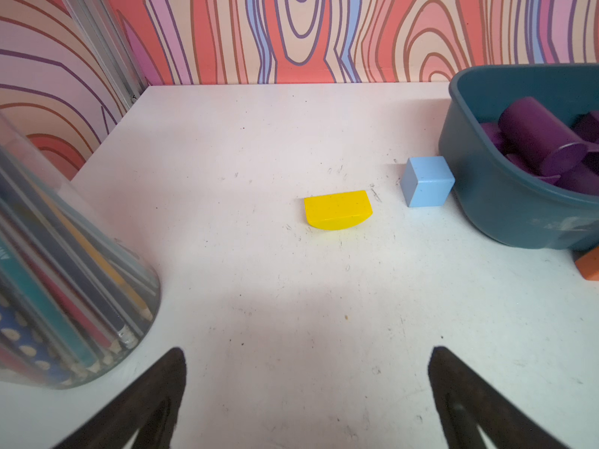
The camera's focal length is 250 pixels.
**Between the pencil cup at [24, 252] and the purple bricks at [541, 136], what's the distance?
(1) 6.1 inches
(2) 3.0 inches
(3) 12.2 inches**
3

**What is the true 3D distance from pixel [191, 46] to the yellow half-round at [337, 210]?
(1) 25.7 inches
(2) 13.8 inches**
2

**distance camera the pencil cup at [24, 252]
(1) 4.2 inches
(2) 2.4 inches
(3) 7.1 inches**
1

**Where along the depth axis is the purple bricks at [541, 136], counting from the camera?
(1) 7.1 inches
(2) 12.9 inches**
1

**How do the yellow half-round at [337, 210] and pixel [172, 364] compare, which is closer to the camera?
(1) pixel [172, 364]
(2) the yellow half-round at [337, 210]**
1

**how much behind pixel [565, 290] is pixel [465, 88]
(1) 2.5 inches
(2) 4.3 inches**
1

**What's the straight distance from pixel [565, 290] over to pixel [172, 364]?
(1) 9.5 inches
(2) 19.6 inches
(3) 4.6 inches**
1

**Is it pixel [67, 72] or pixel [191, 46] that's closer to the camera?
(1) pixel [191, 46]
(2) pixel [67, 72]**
2

